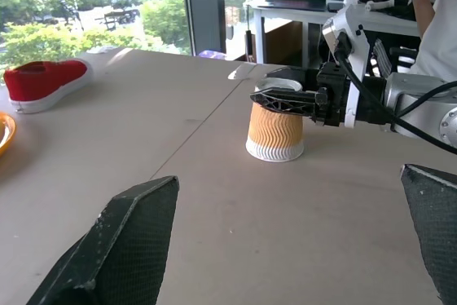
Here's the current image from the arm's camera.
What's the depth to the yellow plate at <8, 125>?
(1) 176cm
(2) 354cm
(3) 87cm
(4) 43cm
4
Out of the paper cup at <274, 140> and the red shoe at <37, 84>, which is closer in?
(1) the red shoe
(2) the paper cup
2
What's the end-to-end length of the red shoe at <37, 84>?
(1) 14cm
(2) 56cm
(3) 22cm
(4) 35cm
1
